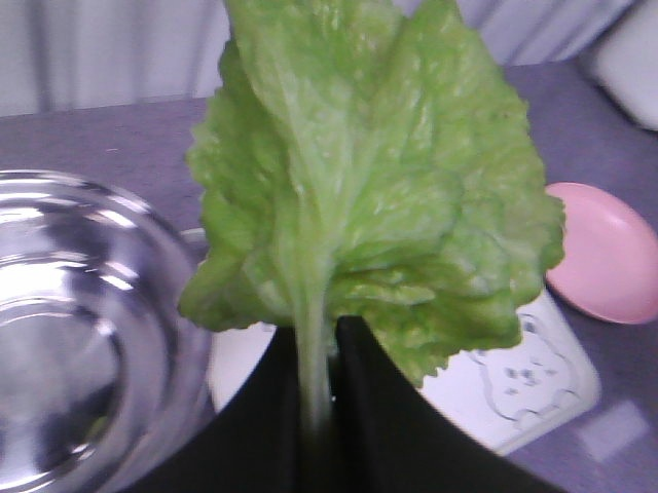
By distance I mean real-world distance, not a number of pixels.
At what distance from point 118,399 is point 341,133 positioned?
372 millimetres

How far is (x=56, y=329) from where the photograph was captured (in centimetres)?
40.4

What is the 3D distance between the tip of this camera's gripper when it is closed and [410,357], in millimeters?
24

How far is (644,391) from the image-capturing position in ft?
1.821

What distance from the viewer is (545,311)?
564mm

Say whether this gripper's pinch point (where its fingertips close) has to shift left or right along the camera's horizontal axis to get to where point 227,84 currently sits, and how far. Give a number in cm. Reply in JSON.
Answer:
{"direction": "left", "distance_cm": 2.1}

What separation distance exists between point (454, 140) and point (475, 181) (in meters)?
0.011

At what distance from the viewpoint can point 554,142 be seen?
0.763 m

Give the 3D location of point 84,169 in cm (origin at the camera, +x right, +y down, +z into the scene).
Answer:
(-23.8, -5.6, 52.6)

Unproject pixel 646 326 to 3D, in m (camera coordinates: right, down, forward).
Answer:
(0.390, 0.121, 0.608)

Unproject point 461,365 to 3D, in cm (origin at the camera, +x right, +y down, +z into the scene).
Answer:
(14.3, 14.0, 50.7)

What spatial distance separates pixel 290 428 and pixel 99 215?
339 millimetres

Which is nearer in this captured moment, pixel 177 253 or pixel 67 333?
pixel 177 253

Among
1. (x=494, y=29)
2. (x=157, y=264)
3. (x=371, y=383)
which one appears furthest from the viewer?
(x=494, y=29)

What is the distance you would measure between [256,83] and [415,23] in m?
0.040

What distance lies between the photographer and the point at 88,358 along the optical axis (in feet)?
1.318

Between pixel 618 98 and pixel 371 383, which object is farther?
pixel 618 98

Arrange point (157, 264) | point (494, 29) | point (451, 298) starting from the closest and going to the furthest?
point (451, 298)
point (157, 264)
point (494, 29)

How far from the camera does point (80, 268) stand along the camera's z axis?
16.22 inches

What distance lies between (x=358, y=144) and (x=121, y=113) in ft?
1.774

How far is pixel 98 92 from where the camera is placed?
1.835 feet

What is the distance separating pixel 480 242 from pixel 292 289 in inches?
1.72

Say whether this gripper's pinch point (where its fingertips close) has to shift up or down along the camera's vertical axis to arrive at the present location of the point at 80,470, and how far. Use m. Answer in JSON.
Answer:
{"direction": "down", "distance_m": 0.149}

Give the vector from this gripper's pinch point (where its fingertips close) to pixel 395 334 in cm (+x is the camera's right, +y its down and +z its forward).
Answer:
(1.9, -0.4, 0.2)

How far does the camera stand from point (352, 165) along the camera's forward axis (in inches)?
4.02

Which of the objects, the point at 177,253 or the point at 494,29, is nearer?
the point at 177,253

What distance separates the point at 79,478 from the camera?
368mm
